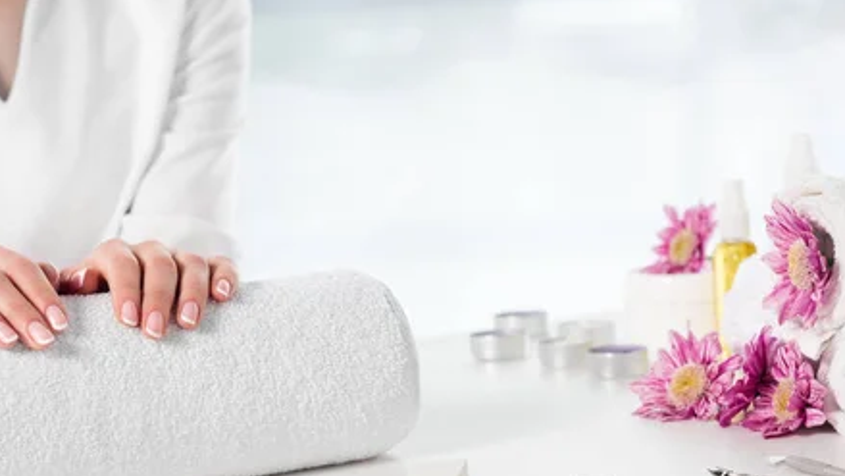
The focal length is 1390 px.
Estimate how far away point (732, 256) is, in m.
1.287
